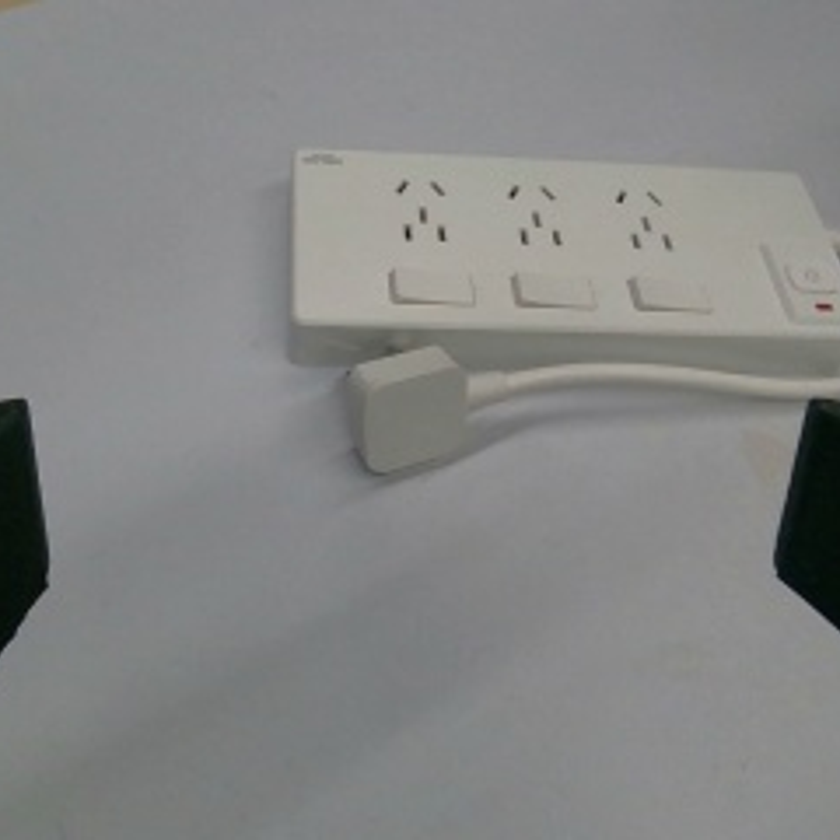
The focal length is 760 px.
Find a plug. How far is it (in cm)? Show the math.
Position in the image: (407, 386)
Opposite edges: (355, 422), (464, 395)
Span in pixels = √((464 − 355)² + (422 − 395)²) = 112 px
True span ≈ 3.6 cm
Distance from the camera = focal length × true span ÷ span in pixels = 760 × 3.6 ÷ 112 = 24.4 cm
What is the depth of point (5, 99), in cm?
32.3
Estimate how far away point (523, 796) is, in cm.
20.3
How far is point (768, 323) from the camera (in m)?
0.268
